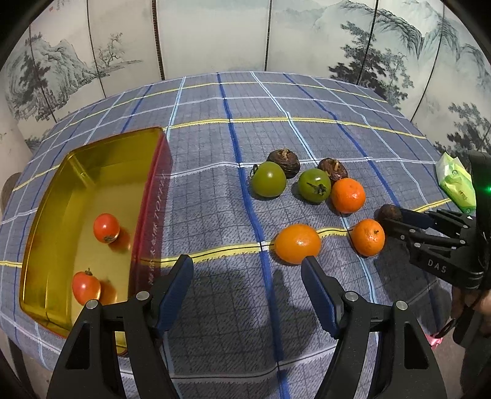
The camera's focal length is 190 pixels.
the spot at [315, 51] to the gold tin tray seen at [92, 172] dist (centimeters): 98
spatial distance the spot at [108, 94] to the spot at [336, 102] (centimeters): 118
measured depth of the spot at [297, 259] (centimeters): 15
